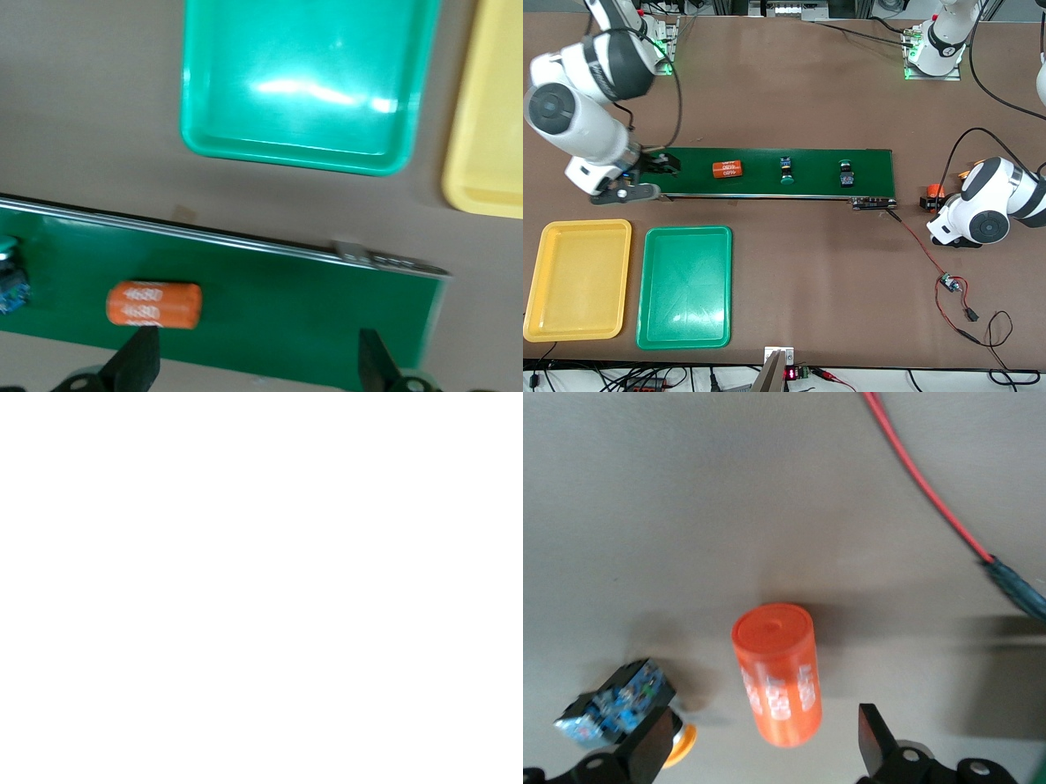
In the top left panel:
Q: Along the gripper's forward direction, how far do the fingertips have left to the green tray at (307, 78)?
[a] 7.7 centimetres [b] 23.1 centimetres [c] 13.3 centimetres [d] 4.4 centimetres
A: b
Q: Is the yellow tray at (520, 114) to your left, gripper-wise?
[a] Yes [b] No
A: b
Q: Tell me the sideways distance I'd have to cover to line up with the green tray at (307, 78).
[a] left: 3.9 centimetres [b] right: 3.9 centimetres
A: b
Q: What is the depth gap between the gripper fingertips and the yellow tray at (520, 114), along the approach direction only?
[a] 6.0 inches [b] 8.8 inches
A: b
